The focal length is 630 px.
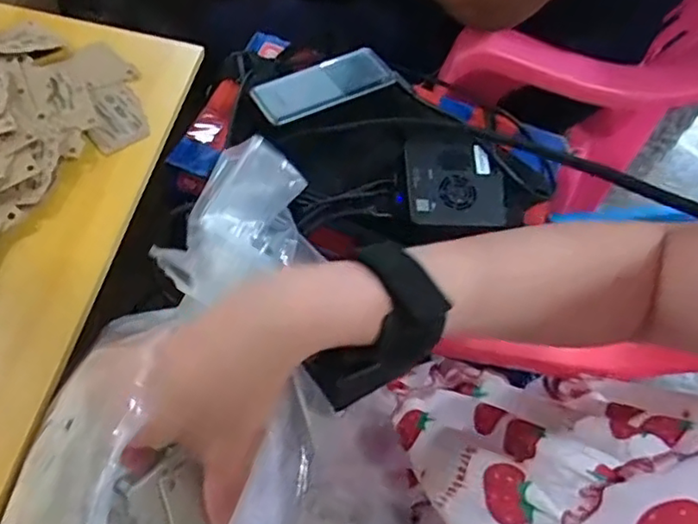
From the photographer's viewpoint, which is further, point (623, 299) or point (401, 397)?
point (401, 397)

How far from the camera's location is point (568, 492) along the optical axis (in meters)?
0.307

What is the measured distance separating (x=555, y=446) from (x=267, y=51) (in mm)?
489

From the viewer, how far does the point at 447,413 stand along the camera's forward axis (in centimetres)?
41.2

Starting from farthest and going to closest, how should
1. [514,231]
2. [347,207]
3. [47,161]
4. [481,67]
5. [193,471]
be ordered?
[481,67] > [347,207] > [47,161] > [514,231] > [193,471]

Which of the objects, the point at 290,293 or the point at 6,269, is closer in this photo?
the point at 290,293

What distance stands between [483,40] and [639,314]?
0.406 m

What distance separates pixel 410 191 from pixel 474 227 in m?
0.057

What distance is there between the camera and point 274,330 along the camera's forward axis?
295 millimetres

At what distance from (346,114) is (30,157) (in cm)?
27.3

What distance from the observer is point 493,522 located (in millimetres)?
318

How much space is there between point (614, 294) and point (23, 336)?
34.9cm

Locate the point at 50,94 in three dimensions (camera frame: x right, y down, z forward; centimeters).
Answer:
(-23.8, -13.4, 47.1)

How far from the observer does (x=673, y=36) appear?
916 mm

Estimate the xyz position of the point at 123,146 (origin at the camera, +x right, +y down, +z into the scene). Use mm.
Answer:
(-179, -92, 477)

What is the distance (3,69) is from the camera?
18.16 inches

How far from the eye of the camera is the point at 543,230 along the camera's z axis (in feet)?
1.220

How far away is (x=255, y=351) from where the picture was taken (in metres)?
0.296

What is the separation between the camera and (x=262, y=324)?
294mm

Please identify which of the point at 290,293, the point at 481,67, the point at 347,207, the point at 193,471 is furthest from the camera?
the point at 481,67

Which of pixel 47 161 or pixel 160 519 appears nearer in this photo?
pixel 160 519

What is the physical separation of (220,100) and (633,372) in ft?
1.393

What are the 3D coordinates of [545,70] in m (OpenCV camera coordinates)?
(0.206, -0.206, 0.711)
